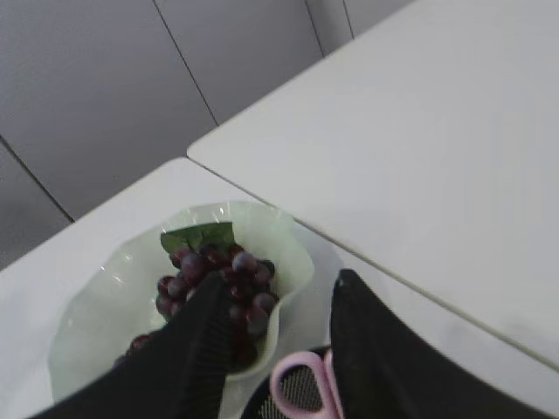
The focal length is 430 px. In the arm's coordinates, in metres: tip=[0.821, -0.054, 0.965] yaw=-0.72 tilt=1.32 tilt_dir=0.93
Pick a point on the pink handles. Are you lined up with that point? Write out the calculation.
Pink handles: at (300, 384)
Spot straight below the gripper: (336, 399)
Offset right in the picture ≈ -0.017 m
Offset up in the picture ≈ 0.013 m
Picture right, in the arm's axes = (cos(yaw), sin(yaw)) = (cos(-0.72), sin(-0.72)) = (0.752, -0.659)
Picture up, in the arm's axes = (-sin(yaw), cos(yaw)) = (0.659, 0.752)
Move = offset right · picture right + offset up · picture up = -0.017 · (0.752, -0.659) + 0.013 · (0.659, 0.752) = (-0.004, 0.021) m
Goal = tip + move = (0.821, -0.054) + (-0.004, 0.021) = (0.817, -0.033) m
Length of the move = √((-0.004)² + 0.021²) = 0.021 m
Lined up (within 0.02 m)? 0.021 ≥ 0.02, so no
